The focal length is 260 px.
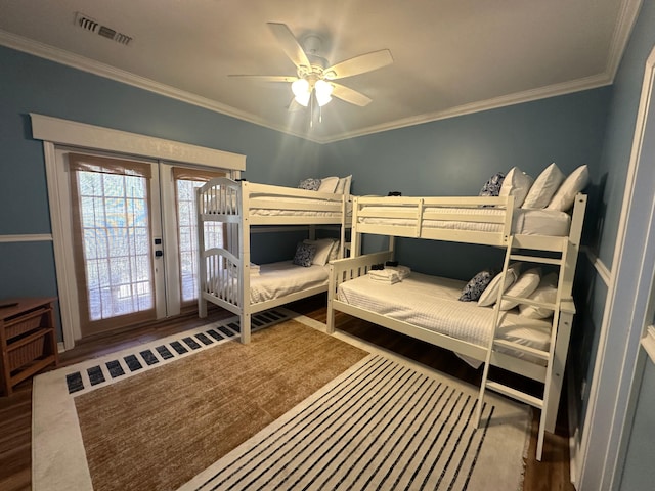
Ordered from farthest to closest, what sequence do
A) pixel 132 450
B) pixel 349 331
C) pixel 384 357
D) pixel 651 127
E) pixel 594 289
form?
pixel 349 331 → pixel 384 357 → pixel 594 289 → pixel 132 450 → pixel 651 127

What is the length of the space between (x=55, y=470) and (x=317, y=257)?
3054 mm

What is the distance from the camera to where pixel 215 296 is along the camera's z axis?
10.2 feet

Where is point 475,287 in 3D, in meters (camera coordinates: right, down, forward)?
(1.41, 0.40, 2.48)

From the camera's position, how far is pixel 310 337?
2840 mm

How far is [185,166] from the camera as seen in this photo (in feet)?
10.4

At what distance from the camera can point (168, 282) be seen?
321cm

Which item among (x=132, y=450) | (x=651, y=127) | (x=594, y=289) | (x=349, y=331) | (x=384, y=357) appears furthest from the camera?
(x=349, y=331)

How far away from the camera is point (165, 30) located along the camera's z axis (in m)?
1.92

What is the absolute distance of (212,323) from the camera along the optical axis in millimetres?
3115

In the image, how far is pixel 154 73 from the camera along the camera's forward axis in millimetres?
2568

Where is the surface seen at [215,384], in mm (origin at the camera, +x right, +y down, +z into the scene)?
(-886, 1096, 2062)

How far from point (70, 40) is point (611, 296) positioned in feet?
13.0

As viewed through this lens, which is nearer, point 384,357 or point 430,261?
point 384,357

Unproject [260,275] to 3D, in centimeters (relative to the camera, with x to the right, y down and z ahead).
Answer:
(-81, 37, 317)

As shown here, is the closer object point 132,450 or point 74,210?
point 132,450

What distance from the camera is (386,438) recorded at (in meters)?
1.62

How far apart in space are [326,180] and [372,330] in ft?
7.32

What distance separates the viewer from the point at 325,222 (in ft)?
11.1

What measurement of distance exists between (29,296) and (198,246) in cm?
148

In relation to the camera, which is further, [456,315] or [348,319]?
[348,319]

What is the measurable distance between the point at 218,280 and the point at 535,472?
3.03 meters

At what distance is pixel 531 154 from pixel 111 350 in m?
4.68
